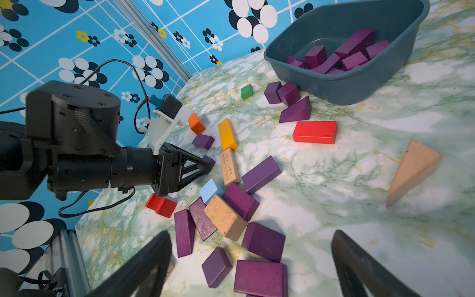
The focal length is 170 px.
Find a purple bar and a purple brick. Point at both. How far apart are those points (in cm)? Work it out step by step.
Purple bar: at (185, 226), depth ≈ 26.2 cm
Purple brick: at (266, 171), depth ≈ 25.0 cm
Gap across the image ≈ 15.1 cm
Depth gap = 26.2 - 25.0 = 1.2 cm
Distance = sqrt(gap across the image^2 + depth gap^2) = sqrt(15.1^2 + 1.2^2) = 15.1 cm
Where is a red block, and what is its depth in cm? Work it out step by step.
Position in the image: (315, 132)
Edge pixels: (315, 121), (315, 142)
Apparent span = 142 - 121 = 21 px
Physical span ≈ 3.2 cm
Distance = focal length * physical span / apparent span = 170 * 3.2 / 21 = 25.9 cm
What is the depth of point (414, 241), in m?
0.147
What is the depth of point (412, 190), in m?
0.167
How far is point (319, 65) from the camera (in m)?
0.333
